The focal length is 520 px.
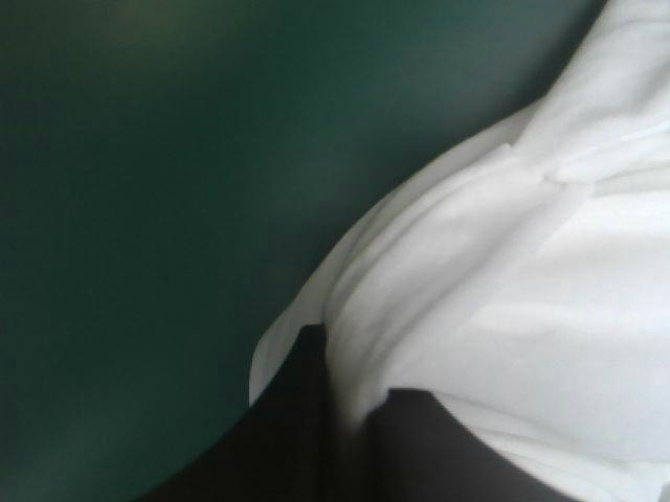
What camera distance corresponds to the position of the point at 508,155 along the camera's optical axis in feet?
0.400

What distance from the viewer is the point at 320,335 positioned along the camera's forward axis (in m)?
0.111

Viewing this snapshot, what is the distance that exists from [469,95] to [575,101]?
51 mm

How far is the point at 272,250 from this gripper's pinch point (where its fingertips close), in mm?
68

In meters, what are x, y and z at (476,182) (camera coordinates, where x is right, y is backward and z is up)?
(0.033, -0.118, 0.010)

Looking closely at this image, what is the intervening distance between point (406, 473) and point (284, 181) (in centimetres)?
12.8

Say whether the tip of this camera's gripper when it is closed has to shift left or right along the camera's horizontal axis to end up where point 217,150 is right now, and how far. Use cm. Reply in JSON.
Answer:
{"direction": "left", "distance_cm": 4.3}

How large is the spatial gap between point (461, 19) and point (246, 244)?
10.5cm

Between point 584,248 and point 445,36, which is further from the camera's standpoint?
point 445,36

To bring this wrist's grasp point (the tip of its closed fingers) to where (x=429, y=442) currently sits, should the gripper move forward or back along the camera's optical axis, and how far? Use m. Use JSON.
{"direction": "back", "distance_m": 0.050}

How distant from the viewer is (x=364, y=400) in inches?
3.63

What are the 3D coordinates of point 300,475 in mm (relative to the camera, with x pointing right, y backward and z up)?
(-4, -65, -31)

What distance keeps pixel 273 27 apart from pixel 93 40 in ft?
0.219

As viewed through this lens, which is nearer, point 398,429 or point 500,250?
point 398,429

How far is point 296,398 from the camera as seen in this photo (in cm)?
8.6

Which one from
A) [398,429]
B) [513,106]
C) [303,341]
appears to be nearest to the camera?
[398,429]

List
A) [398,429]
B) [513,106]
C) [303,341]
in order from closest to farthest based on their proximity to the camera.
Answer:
[398,429] → [303,341] → [513,106]

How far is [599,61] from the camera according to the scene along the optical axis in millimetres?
133

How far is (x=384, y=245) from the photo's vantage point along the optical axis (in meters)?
0.114

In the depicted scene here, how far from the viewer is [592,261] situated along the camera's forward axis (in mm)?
122

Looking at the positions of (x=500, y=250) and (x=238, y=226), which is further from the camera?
(x=238, y=226)

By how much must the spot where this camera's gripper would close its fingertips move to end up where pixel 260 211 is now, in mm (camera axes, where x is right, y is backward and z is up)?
(-27, -60, 37)

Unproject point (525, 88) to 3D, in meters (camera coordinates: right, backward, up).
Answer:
(0.063, -0.172, 0.046)

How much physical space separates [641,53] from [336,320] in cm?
10.3

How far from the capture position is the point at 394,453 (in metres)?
0.070

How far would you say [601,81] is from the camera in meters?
0.130

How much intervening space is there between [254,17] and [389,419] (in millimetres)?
148
